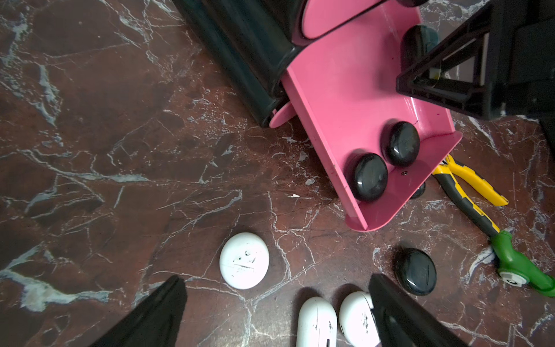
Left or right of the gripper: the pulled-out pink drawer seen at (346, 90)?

Right.

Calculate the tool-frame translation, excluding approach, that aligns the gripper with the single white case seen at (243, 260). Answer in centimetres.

3.3 cm left, 6.9 cm down.

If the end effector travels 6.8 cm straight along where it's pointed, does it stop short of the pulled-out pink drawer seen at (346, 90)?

Yes.

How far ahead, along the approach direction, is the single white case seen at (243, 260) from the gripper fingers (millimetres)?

70 mm.

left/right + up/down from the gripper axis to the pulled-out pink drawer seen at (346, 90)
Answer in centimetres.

7.3 cm right, 6.8 cm up.

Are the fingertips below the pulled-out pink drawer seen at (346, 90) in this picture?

Yes.

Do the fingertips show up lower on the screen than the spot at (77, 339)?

No.

